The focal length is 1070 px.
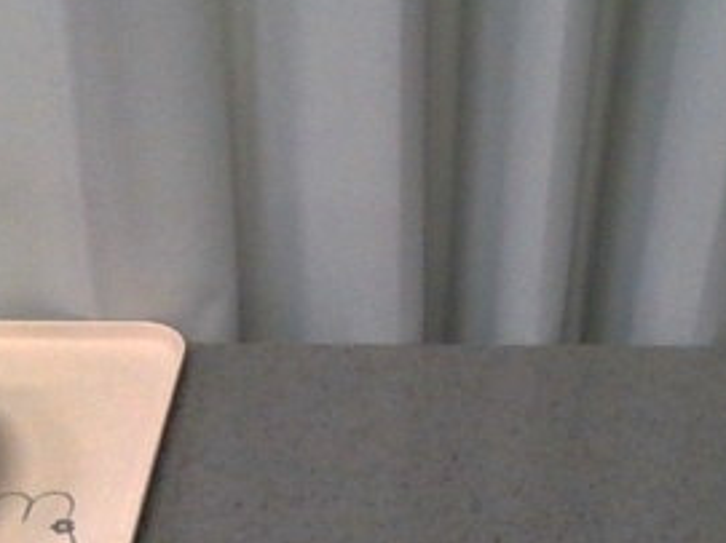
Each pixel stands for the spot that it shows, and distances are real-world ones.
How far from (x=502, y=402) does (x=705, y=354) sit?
0.489 ft

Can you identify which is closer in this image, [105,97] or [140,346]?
[105,97]

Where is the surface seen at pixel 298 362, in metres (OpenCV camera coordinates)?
(-0.042, 0.059, 0.685)

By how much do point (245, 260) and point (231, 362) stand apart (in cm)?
6.8

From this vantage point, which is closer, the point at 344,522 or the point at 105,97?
the point at 344,522

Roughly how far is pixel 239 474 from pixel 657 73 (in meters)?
0.345

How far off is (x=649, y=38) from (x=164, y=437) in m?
0.371

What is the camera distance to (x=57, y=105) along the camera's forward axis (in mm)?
622

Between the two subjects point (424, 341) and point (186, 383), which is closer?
point (186, 383)

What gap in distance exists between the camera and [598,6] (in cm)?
62.5

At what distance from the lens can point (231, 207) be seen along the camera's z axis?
673mm

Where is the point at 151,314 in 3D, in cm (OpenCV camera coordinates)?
(-13.9, 2.9, 69.6)

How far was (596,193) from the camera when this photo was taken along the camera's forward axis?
69.1 centimetres

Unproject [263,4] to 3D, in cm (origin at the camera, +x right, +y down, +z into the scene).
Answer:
(-5.7, -15.3, 62.1)

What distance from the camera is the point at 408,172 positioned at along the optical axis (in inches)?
25.70

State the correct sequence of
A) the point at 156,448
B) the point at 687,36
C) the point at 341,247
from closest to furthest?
the point at 156,448 → the point at 687,36 → the point at 341,247

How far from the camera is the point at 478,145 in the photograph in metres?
0.675

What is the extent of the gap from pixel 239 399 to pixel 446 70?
0.234 metres

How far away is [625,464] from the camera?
1.925 feet

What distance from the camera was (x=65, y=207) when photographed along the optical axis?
25.85 inches

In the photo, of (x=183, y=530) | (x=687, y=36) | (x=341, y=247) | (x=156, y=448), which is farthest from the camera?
(x=341, y=247)

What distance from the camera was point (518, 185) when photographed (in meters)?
0.669

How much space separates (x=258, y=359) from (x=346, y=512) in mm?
167
